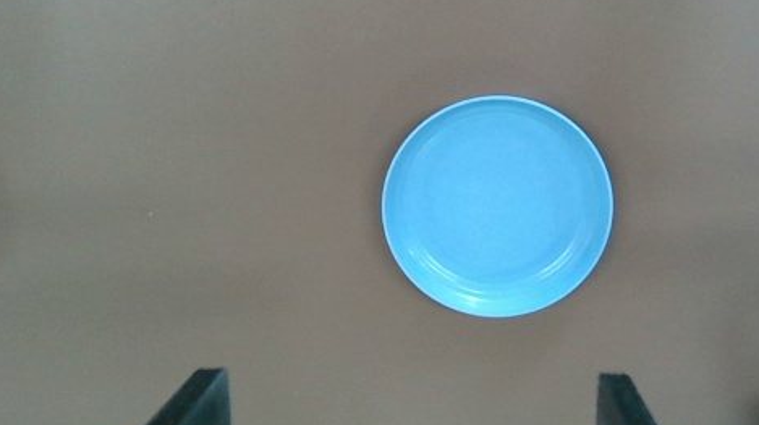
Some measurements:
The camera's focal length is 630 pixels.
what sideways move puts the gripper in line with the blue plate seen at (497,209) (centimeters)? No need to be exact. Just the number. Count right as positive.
+5
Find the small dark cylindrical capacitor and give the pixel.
not in view
